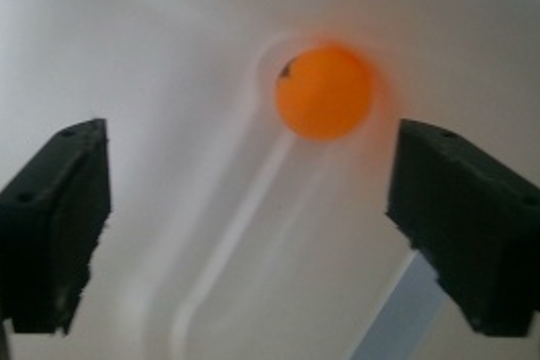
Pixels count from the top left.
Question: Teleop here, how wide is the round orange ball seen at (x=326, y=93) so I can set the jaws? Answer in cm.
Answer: 4.5 cm

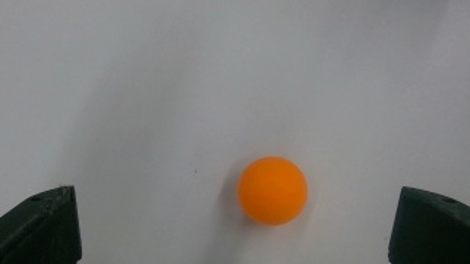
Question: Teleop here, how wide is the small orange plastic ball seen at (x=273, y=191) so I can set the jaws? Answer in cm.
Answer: 4.0 cm

